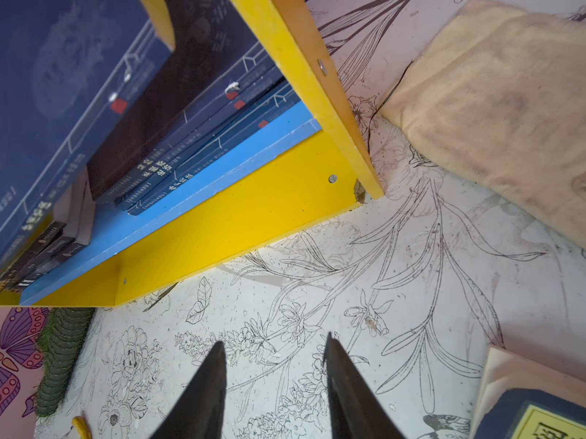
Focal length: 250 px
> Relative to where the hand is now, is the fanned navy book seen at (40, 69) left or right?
left
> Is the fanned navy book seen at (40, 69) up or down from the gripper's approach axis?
up
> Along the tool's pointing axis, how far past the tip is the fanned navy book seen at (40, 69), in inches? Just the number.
2.5
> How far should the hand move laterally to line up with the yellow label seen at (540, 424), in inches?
right by 5.8
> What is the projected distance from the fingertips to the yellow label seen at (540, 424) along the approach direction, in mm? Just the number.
9
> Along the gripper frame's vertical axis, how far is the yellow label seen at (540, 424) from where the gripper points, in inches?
down by 2.8
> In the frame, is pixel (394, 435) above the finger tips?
no
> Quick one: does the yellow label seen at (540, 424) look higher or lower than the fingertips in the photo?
lower
